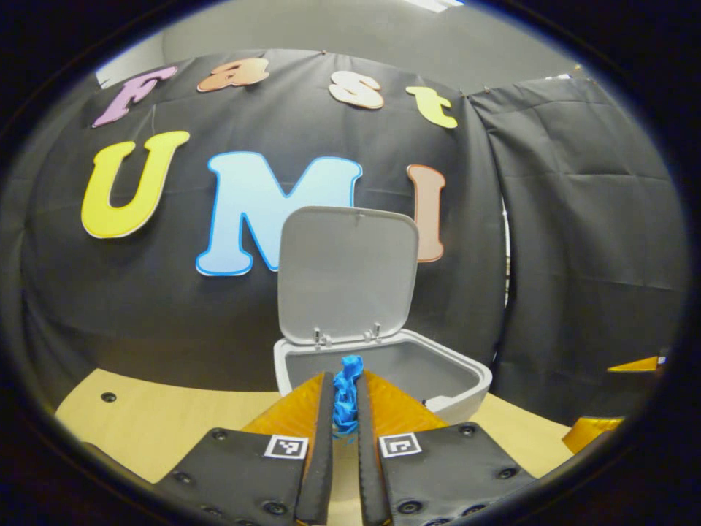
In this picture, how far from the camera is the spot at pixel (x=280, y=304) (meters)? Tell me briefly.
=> It's 0.313 m away.
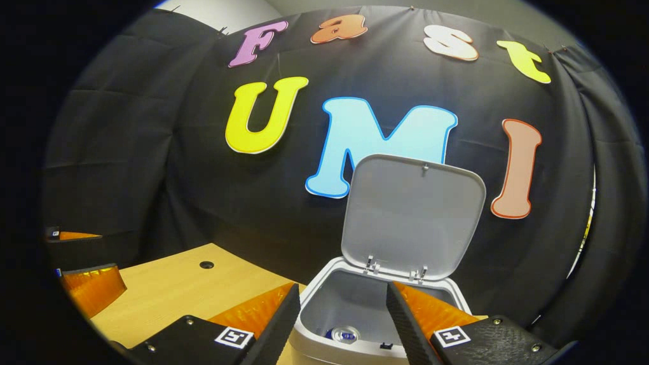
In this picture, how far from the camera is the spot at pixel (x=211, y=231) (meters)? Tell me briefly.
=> It's 0.684 m away.
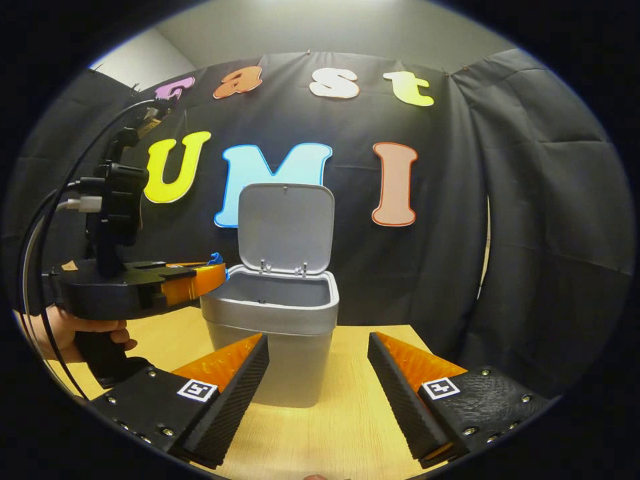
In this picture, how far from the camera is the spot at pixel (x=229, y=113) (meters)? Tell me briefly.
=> It's 0.576 m away.
